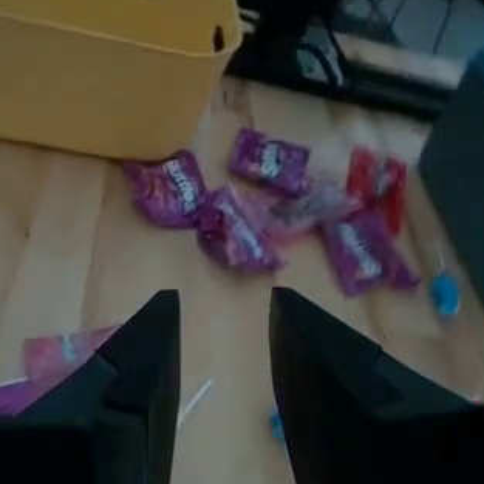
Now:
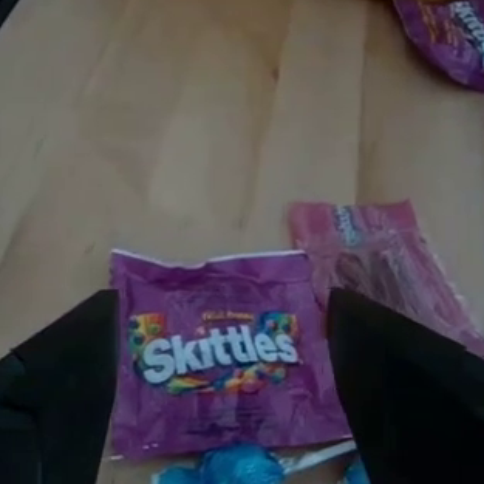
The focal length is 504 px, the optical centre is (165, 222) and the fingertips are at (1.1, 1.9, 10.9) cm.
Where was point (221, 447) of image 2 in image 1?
out of view
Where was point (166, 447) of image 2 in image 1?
out of view
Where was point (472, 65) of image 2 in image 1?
[176, 211]
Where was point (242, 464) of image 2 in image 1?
out of view
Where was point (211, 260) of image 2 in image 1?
out of view
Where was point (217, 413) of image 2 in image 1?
out of view
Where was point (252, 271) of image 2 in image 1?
out of view
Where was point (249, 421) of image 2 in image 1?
out of view
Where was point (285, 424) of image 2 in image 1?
out of view
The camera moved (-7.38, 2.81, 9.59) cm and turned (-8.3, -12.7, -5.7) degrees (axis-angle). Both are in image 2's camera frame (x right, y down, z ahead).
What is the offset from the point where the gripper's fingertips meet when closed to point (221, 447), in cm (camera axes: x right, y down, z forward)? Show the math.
Match in image 1: out of view, so can't triangulate
Estimated depth ~ 15.9 cm
Right of the camera = (x - centre x) * depth / focal length = (221 - 165) * 15.9 / 504 = 1.8 cm
Down from the camera = (y - centre y) * depth / focal length = (447 - 222) * 15.9 / 504 = 7.1 cm
From the fingertips = (right, down, depth) - fingertips = (1.8, 7.1, 15.9) - (1.1, 1.9, 10.9) = (0.7, 5.2, 5.0) cm
Would the fingertips close on that exact spot? no
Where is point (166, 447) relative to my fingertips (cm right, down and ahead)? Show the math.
Match in image 1: out of view, so can't triangulate
Estimated depth ~ 16.0 cm
Right of the camera = (x - centre x) * depth / focal length = (166 - 165) * 16.0 / 504 = 0.0 cm
Down from the camera = (y - centre y) * depth / focal length = (447 - 222) * 16.0 / 504 = 7.1 cm
From the fingertips = (right, down, depth) - fingertips = (0.0, 7.1, 16.0) - (1.1, 1.9, 10.9) = (-1.1, 5.2, 5.1) cm
Would the fingertips close on that exact spot? no
